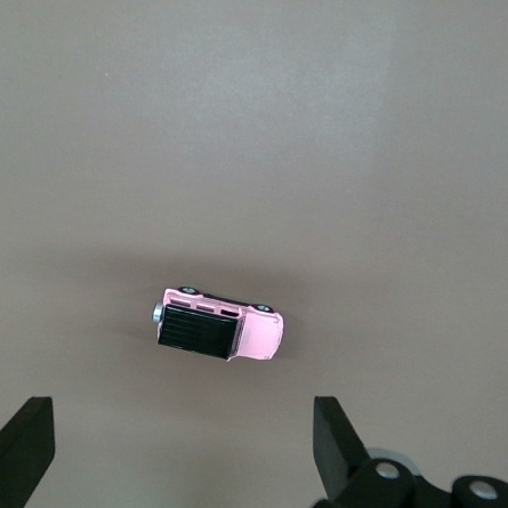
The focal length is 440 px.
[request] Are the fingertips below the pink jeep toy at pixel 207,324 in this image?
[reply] Yes.
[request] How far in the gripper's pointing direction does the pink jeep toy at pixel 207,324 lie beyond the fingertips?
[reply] 25.0 cm.
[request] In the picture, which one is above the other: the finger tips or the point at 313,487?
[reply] The finger tips.
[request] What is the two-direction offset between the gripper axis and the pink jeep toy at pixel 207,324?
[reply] 0.5 cm to the right; 4.0 cm down.
